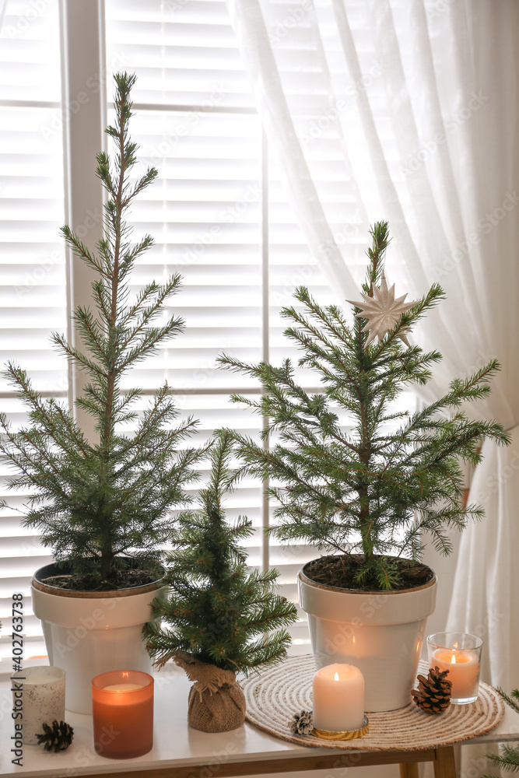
The actual distance between the orange glass candle holder at (x=123, y=713) and the woven round placemat at (x=384, y=726) is close to one foot.
At its longest, the woven round placemat at (x=384, y=726) measures roughly one foot.
The image puts the white textured candle holder at (x=37, y=699) at a depth of five feet.
